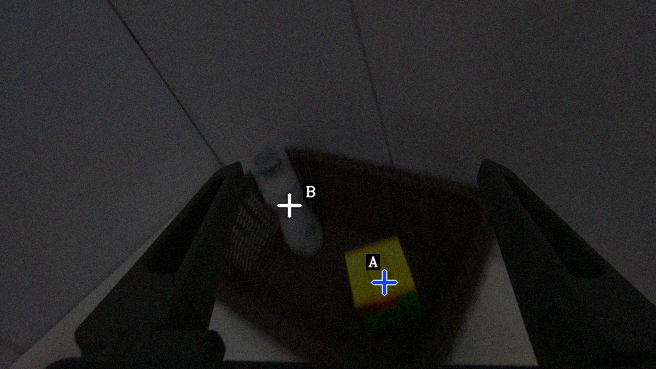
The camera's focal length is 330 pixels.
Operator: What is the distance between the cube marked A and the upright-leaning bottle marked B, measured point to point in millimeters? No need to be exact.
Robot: About 132 millimeters.
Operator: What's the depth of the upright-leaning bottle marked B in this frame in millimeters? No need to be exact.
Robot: 363 millimeters, roughly.
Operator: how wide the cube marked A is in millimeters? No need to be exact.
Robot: Maybe 55 millimeters.
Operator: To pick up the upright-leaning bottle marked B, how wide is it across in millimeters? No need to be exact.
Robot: The upright-leaning bottle marked B: about 42 millimeters.
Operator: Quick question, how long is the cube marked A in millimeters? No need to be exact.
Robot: It comes to about 86 millimeters.
